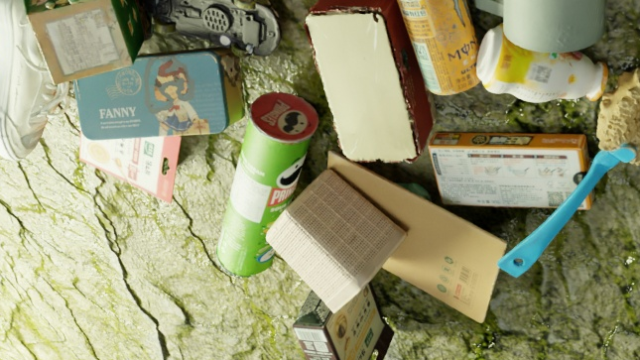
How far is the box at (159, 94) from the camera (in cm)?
94.8
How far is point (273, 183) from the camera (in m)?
0.961
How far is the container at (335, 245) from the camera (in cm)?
95.4
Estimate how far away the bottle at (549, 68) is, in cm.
78.9
